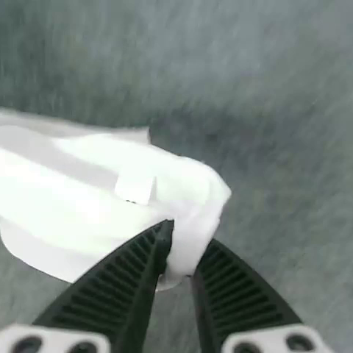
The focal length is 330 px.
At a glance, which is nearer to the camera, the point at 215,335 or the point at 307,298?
the point at 215,335

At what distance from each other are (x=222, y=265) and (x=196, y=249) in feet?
0.044

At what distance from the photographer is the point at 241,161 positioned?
312 millimetres

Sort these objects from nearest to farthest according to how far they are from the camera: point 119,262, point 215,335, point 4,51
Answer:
point 215,335 < point 119,262 < point 4,51

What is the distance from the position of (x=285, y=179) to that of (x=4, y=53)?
272 millimetres

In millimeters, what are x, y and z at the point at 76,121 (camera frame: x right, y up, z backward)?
(-87, 48, -296)

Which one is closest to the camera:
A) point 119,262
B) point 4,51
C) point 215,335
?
point 215,335

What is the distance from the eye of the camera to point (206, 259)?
0.111m

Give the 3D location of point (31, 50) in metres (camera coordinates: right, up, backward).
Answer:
(-0.122, 0.106, -0.291)

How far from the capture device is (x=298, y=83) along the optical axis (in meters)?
0.317

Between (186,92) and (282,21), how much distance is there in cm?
11.7

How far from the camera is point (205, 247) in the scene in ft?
0.381

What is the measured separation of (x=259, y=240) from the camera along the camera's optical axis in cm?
31.4

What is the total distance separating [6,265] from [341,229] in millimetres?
309

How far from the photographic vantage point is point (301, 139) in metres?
0.319

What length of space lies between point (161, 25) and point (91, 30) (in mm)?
61

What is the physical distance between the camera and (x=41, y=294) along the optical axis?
0.955ft

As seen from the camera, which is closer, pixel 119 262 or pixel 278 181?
pixel 119 262

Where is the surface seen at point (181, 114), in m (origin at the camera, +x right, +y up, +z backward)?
(0.004, 0.057, -0.305)

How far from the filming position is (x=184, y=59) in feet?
1.000

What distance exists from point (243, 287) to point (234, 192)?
0.723 ft

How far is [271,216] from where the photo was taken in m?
0.315
